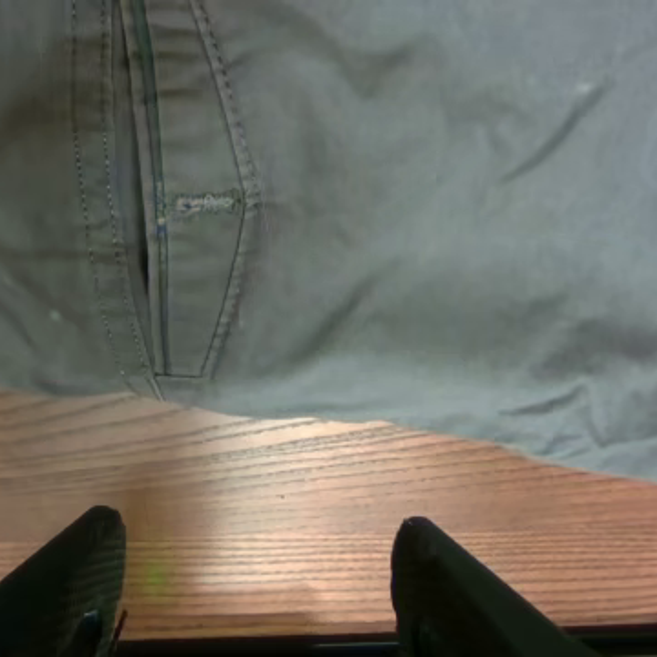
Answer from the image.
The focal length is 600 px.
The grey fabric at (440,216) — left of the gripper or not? nope
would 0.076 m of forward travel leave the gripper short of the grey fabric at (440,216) yep
